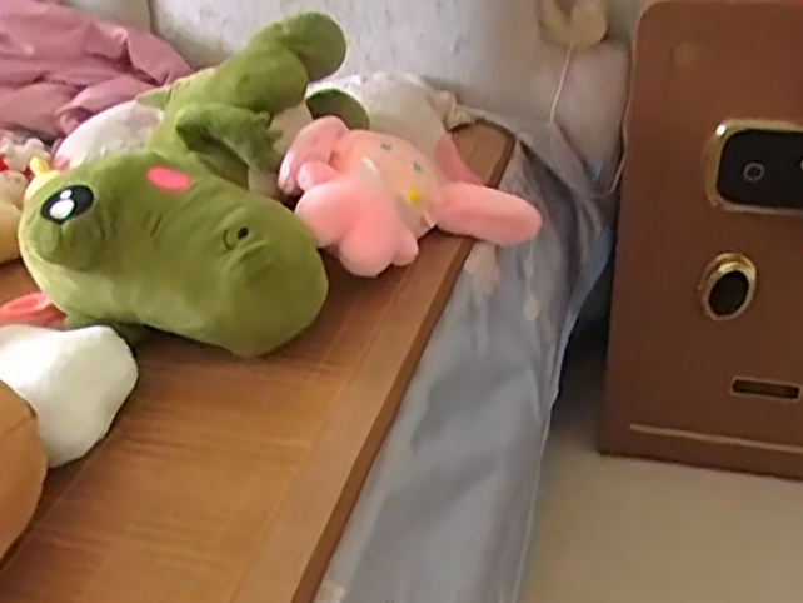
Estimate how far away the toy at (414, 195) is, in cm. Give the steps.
Opposite edges: (278, 175), (538, 232)
True size: about 30.0 cm
Size in the image = sqrt((538 - 278)^2 + (232 - 175)^2) = 266 px
Focal length: about 840 px
Depth = focal length * true size / size in the image = 840 * 30.0 / 266 = 94.7 cm
